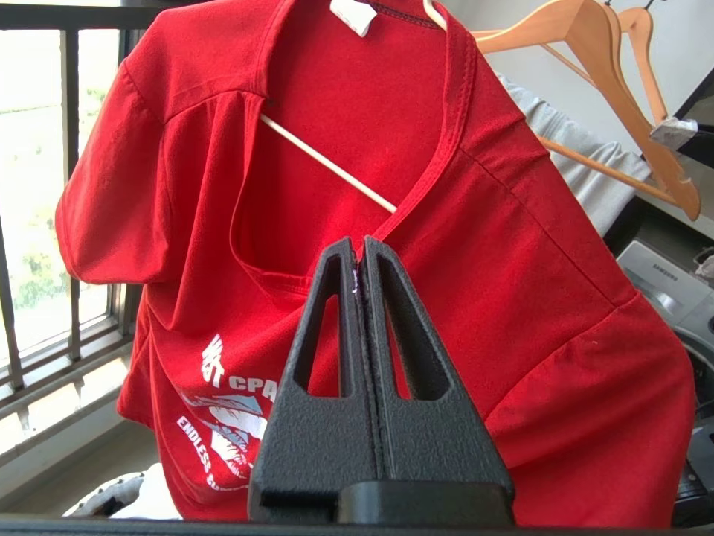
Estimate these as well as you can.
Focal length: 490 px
From where the picture was taken, the point at (77, 374) is about 1106 mm away.
The real-world distance between the point at (81, 455) and the point at (10, 380) is approximately 362 mm.
The estimated depth of the point at (62, 483) from the camera is 1189 mm.
